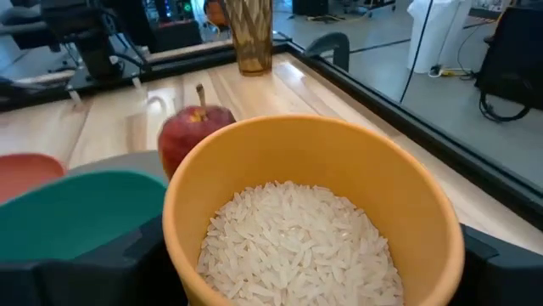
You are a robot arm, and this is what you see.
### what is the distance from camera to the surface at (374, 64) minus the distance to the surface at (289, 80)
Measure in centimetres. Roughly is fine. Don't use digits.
Two hundred eighteen centimetres

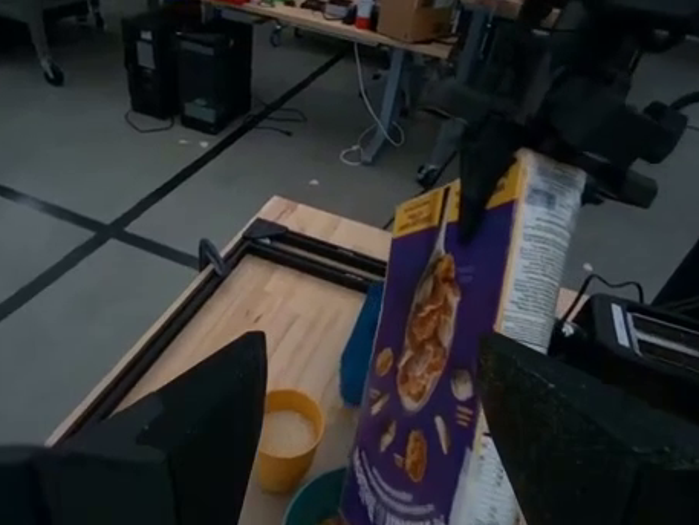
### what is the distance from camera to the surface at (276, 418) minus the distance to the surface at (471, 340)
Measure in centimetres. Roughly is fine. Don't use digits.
Nineteen centimetres

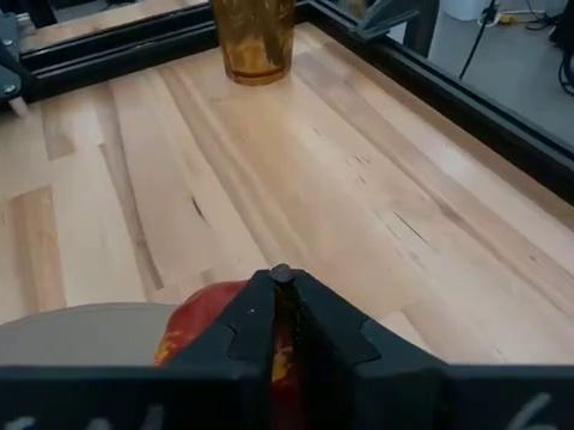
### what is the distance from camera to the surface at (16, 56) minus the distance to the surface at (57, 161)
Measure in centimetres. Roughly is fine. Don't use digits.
Seven centimetres

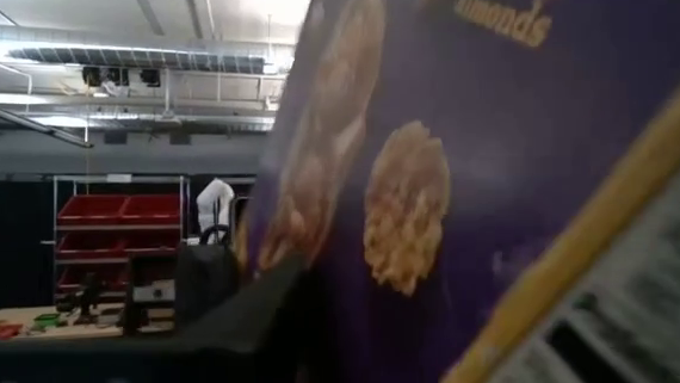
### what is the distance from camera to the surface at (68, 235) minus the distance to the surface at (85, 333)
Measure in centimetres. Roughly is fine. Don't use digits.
One hundred thirty-nine centimetres

